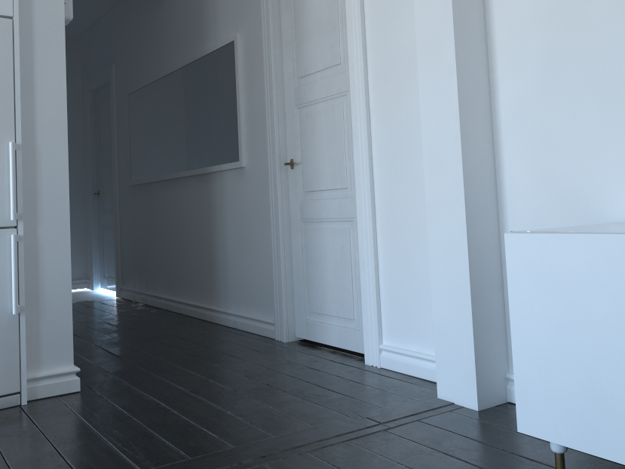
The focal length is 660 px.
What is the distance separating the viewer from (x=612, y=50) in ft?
7.72

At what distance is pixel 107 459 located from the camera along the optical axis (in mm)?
2381

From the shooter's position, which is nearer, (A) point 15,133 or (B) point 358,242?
(A) point 15,133

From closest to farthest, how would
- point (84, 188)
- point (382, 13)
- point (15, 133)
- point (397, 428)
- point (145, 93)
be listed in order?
point (397, 428) < point (15, 133) < point (382, 13) < point (145, 93) < point (84, 188)

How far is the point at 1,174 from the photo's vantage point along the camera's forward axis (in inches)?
118

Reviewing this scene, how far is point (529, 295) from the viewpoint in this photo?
2.06 meters

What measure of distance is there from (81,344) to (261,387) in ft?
5.95

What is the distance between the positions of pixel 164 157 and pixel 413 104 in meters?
3.16

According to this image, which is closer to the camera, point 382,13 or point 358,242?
point 382,13

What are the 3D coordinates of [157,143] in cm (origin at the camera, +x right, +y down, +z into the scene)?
(-141, -82, 593)

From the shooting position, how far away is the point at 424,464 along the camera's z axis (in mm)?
2239

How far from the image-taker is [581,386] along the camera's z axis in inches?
76.4

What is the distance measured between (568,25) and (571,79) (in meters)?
0.21

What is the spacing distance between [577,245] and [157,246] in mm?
4699

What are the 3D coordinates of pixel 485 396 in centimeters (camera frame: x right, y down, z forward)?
(70, 65, 278)

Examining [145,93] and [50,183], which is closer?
[50,183]

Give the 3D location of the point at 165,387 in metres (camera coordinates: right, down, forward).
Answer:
(-0.72, 0.74, 3.31)

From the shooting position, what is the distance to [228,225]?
489cm

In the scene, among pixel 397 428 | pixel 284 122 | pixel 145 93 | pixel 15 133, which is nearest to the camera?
pixel 397 428

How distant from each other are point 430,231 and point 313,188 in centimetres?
129

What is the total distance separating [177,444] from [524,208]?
1.62 metres

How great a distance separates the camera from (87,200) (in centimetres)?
794

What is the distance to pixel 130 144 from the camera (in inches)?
256
